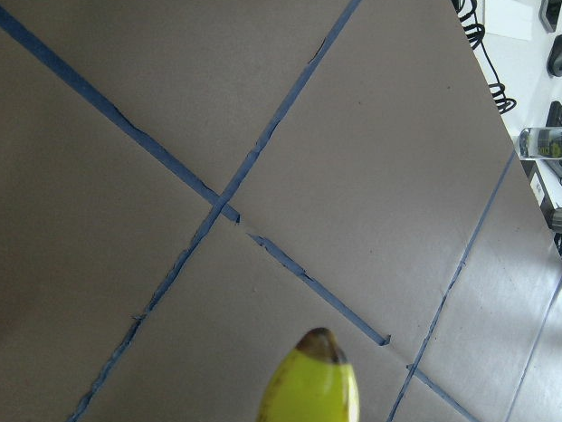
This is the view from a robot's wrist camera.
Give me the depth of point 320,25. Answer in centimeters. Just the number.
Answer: 40.2
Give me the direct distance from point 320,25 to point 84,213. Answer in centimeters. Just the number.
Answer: 27.3
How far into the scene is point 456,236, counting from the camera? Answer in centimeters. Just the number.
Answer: 60.7
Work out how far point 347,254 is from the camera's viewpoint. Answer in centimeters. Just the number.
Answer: 46.5
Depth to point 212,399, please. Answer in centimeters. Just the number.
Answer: 37.3
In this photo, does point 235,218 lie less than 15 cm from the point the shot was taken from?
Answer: Nope.
